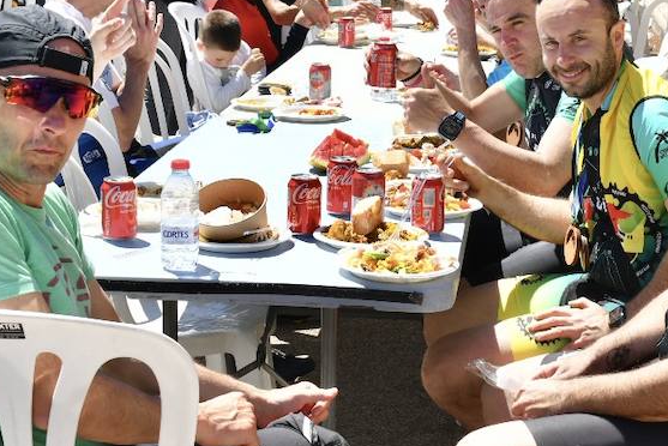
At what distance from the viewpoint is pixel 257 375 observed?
432 centimetres

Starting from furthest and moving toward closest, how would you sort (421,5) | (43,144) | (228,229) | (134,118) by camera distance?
1. (421,5)
2. (134,118)
3. (228,229)
4. (43,144)

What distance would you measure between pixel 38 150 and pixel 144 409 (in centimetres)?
51

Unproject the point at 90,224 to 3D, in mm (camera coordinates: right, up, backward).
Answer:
(-623, -4, -3730)

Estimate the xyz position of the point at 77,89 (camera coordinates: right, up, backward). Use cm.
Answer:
(-47, 25, -268)

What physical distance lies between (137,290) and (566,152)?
1.53 meters

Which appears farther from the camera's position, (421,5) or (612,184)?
(421,5)

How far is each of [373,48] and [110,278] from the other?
2.96 meters

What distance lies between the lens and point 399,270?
331cm

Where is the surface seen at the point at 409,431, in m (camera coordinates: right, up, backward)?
(0.25, -0.68, -4.65)

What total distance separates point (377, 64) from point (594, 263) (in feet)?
7.91

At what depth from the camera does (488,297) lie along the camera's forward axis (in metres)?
4.17

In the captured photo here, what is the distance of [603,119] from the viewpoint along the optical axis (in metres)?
3.61

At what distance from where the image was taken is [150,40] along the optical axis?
504 cm

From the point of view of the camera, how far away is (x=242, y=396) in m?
2.69

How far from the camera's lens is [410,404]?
192 inches

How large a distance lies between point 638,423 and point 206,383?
34.3 inches

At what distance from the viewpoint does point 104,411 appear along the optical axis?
2463 millimetres

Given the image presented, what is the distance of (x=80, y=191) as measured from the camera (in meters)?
4.22

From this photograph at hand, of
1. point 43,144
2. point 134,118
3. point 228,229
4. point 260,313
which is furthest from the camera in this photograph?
point 134,118

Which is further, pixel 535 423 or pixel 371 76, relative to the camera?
pixel 371 76

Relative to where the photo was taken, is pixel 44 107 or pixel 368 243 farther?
pixel 368 243

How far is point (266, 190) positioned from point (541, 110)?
114cm
